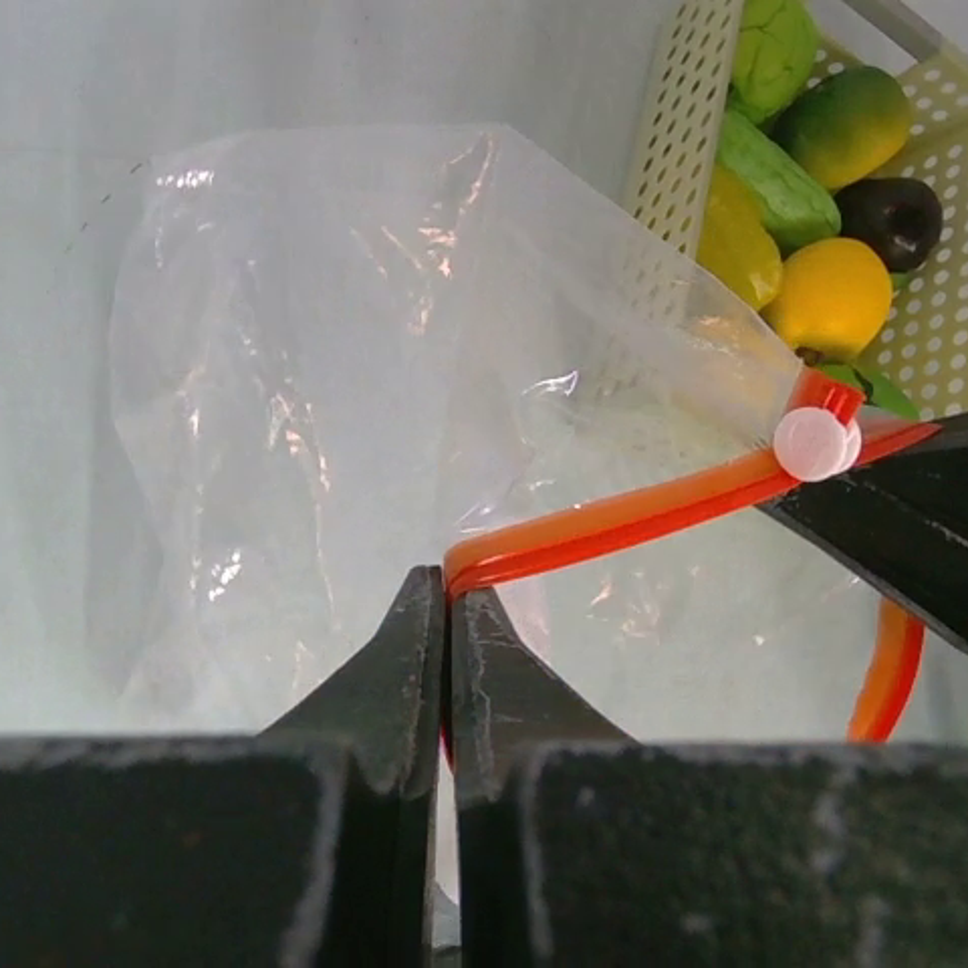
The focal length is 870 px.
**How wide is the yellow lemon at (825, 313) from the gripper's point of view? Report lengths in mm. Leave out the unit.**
62

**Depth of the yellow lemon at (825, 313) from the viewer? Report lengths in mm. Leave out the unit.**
455

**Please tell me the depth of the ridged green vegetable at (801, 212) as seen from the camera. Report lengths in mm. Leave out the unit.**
478

